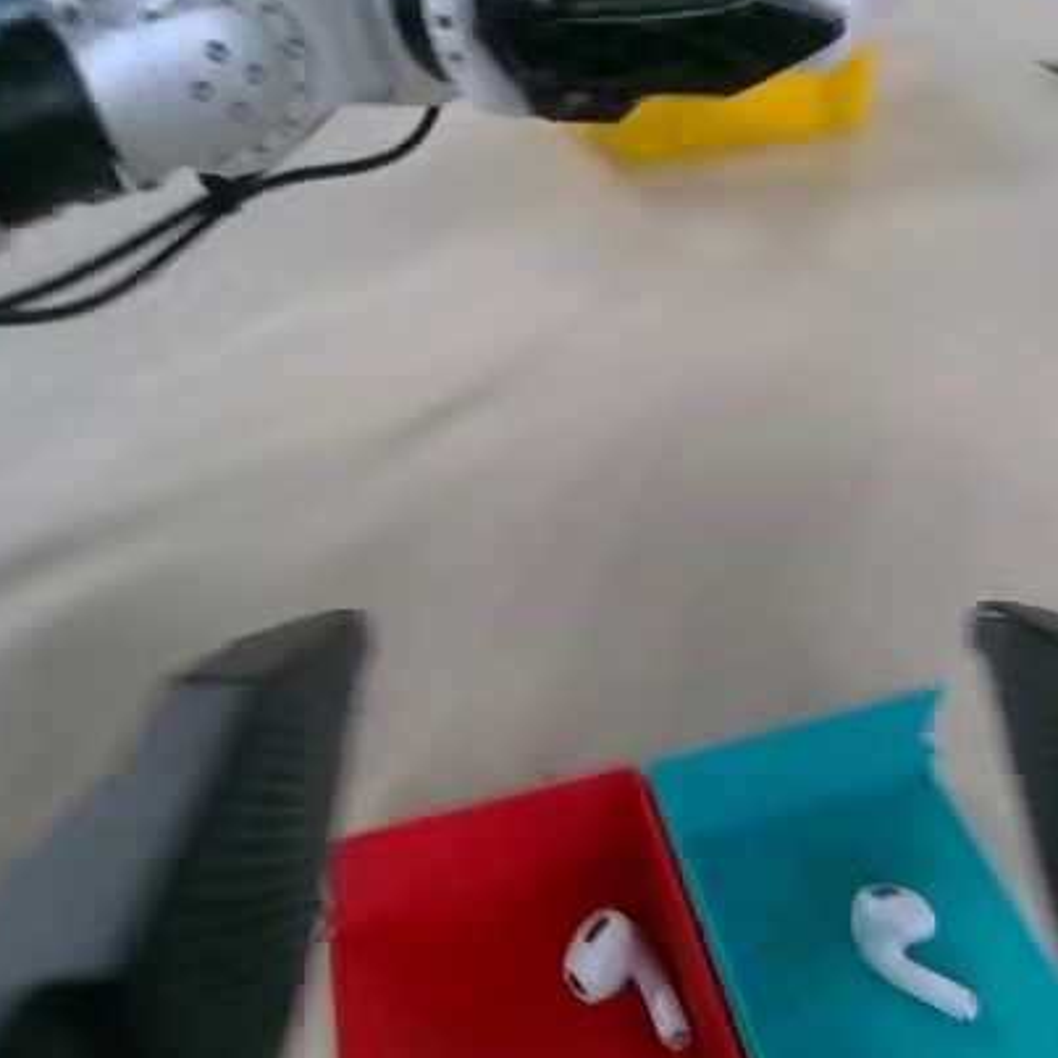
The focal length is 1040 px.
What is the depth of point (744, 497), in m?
0.365
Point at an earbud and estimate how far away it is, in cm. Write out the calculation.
Pixel: (607, 956)
Endpoints: (578, 932), (689, 1043)
Size in pixels = √((689 − 578)² + (1043 − 932)²) = 157 px
Physical size ≈ 3.3 cm
Distance from the camera = focal length × physical size / size in pixels = 1040 × 3.3 / 157 = 21.9 cm
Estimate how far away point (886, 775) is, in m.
0.268
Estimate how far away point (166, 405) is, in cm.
41.3
